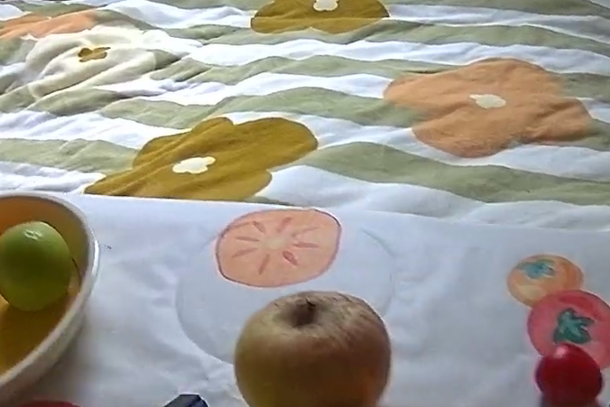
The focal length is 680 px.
Operator: A robot computes the horizontal offset from the green apple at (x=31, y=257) to the red tomato at (x=567, y=375) in image pixels, with x increasing rightward. Is that offset positive or negative?
A. positive
B. negative
Robot: A.
Operator: If this photo were rotated 90 degrees counterclockwise, would the red tomato at (x=567, y=375) end up below or above the green apple?
A. above
B. below
Robot: A.
Operator: If this image loads line by line from the top down, which of the red tomato at (x=567, y=375) or the green apple appears on screen first?
A. the green apple
B. the red tomato
Robot: A.
